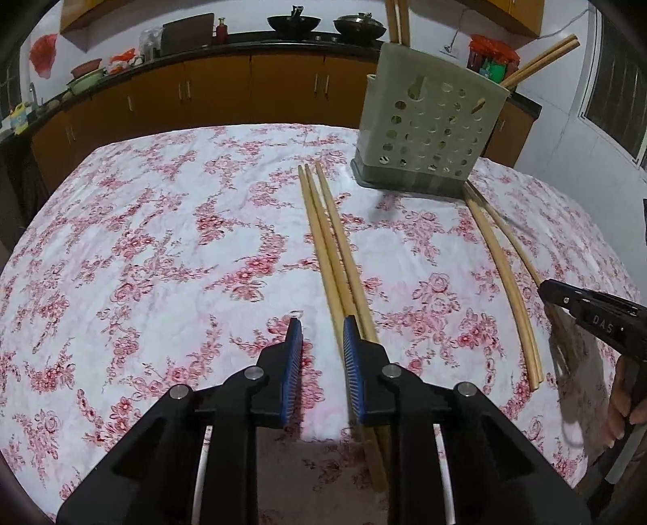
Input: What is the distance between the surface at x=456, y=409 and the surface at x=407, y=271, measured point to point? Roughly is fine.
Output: approx. 12 cm
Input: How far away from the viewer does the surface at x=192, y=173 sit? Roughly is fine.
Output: approx. 23 cm
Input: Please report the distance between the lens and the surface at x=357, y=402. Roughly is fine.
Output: approx. 7 cm
